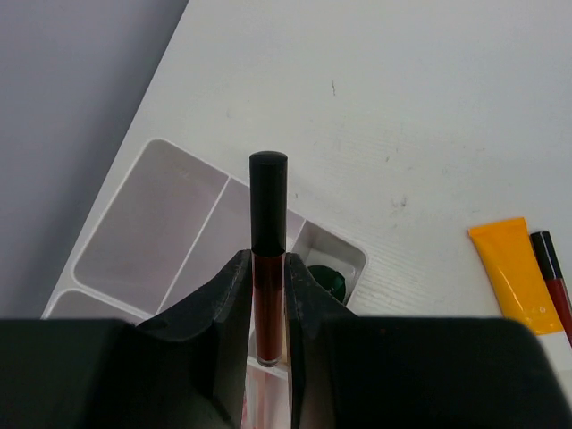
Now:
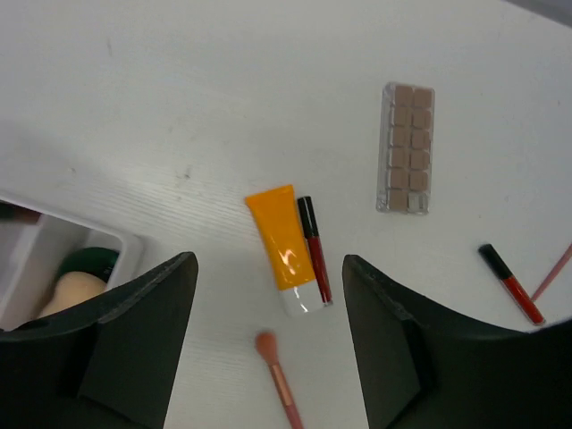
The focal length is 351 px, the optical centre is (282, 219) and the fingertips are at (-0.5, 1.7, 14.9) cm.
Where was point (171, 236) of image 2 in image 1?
[385, 265]
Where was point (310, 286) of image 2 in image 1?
[557, 338]
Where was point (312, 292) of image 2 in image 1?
[560, 347]
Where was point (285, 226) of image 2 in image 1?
[519, 263]
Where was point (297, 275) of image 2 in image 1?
[536, 323]
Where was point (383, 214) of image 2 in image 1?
out of view
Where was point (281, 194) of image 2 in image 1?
[512, 227]
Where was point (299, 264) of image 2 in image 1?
[543, 308]
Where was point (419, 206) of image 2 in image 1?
out of view
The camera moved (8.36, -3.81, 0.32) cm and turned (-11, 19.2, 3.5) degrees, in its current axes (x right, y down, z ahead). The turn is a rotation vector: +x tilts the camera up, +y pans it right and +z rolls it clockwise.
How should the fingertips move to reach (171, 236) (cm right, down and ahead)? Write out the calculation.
Match in image 1: (385, 265)
Lens distortion: small
With the camera's turn undone = (385, 265) rotated by (11, -19.2, -3.5) degrees = (265, 194)
Shift in x = 265 − 171 = 94 px
Pixels from centre = 265 − 282 = -17 px
Depth = (focal length × move right − pixels from centre × move ahead) / shift = (351 × 8.36 − (-17) × 0.32) / 94 = (2934.36 − (-5.44)) / 94 = 2939.8 / 94 = 31.3 cm
Right of the camera = (x − centre x) × depth / focal length = (171 − 282) × 31.3 / 351 = -9.9 cm
Down from the camera = (y − centre y) × depth / focal length = (236 − 219) × 31.3 / 351 = 1.5 cm
Offset = (right, down, depth) − fingertips = (-9.9, 1.5, 31.3) − (-0.5, 1.7, 14.9) = (-9.4, -0.2, 16.4) cm
Is that point where the fingertips would close? no
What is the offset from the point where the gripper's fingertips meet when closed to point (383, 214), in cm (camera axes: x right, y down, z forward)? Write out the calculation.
Match in image 1: out of view, so can't triangulate
Estimated depth ≈ 34.3 cm
Right of the camera ≈ 10.0 cm
Down from the camera ≈ -0.6 cm
Offset = (right, down, depth) − fingertips = (10.0, -0.6, 34.3) − (-0.5, 1.7, 14.9) = (10.5, -2.3, 19.4) cm
Is that point where the fingertips would close? no
